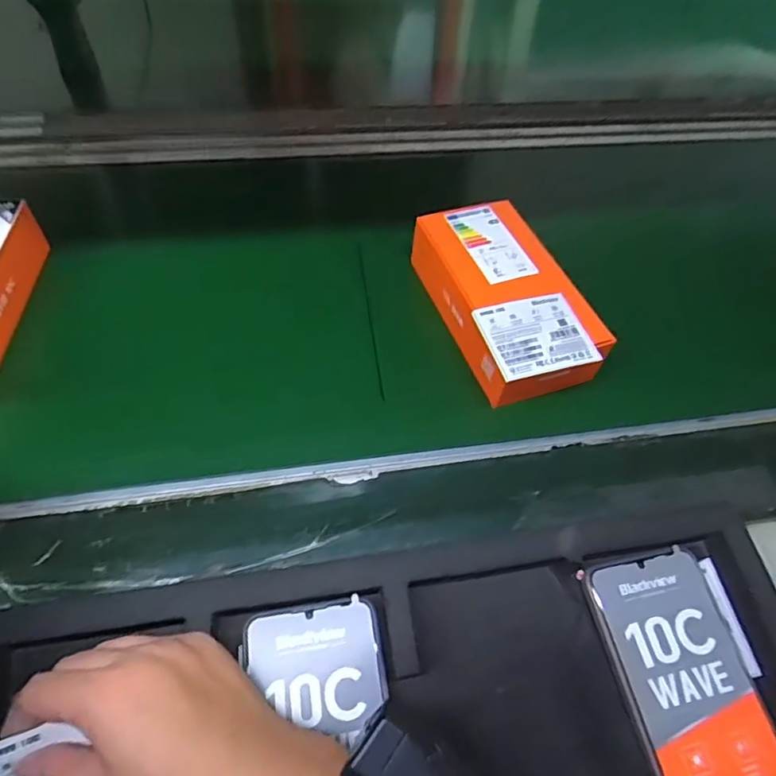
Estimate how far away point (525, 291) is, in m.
0.47
